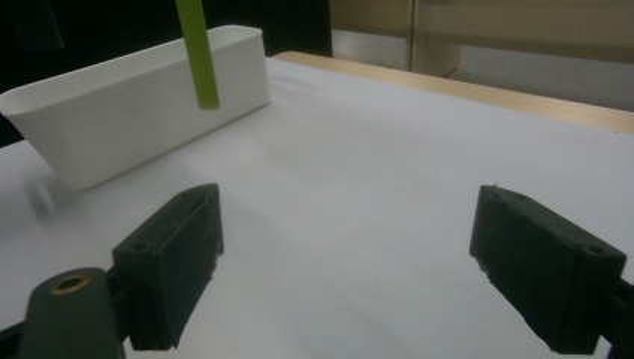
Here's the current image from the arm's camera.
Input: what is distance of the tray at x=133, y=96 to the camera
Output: Roughly 333 mm from the viewpoint.
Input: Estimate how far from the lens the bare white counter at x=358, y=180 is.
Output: 303 mm from the camera.
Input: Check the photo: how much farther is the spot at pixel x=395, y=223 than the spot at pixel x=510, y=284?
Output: Around 172 mm, I think.
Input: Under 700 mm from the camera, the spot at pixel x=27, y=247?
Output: yes
